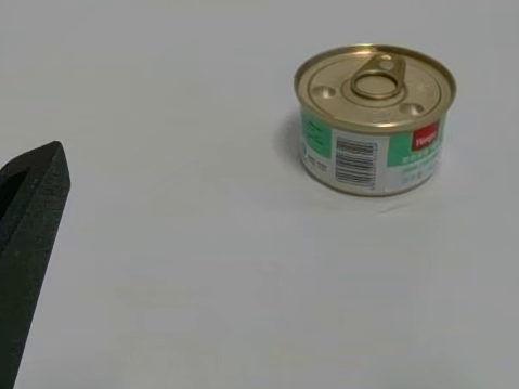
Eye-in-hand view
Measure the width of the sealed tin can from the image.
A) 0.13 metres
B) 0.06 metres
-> B
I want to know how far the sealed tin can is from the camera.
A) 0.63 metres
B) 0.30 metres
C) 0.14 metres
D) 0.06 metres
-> B
